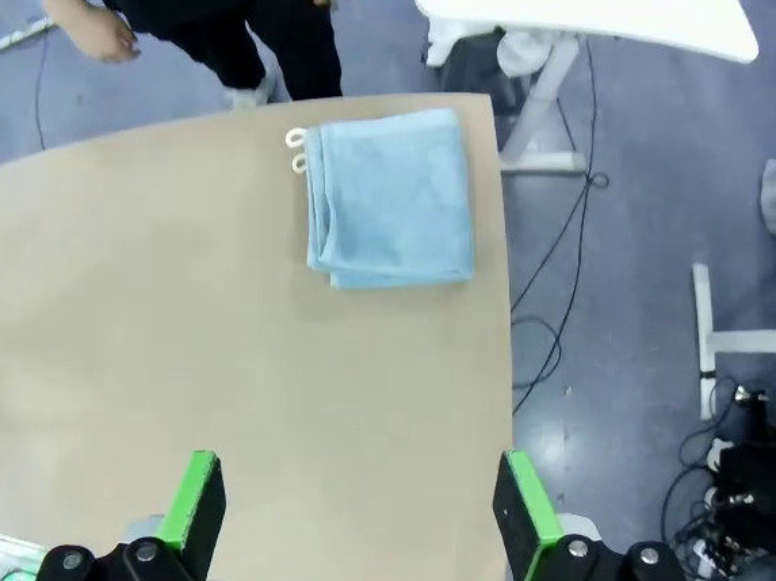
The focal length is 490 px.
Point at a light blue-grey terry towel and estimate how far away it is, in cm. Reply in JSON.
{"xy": [386, 179], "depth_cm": 53.3}
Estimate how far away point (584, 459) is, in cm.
136.1
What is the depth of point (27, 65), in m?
1.651
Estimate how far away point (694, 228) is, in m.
1.328
